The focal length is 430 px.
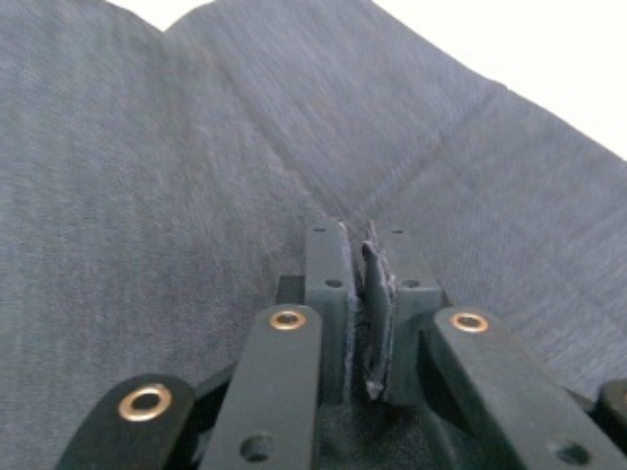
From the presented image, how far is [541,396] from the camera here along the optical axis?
55 mm

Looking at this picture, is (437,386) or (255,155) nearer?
(437,386)

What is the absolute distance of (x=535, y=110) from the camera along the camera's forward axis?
162 millimetres

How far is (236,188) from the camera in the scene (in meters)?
0.158

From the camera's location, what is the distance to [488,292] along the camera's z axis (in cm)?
12.3

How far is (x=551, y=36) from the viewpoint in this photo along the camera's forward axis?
17.8cm

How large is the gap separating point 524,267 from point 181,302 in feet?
0.365

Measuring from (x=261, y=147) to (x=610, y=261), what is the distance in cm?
12.8

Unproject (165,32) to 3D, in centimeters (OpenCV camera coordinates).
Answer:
(-6.7, -9.2, 19.3)

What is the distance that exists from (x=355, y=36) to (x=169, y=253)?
119 millimetres

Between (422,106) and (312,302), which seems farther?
(422,106)

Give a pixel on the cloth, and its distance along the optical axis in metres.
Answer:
[375,294], 0.093 metres

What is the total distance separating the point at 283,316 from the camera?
0.075m

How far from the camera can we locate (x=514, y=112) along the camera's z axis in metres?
0.163

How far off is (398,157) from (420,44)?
57mm

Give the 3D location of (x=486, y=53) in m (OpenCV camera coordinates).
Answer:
(0.073, -0.076, 0.176)

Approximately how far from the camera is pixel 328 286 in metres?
0.082

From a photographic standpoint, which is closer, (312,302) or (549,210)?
(312,302)
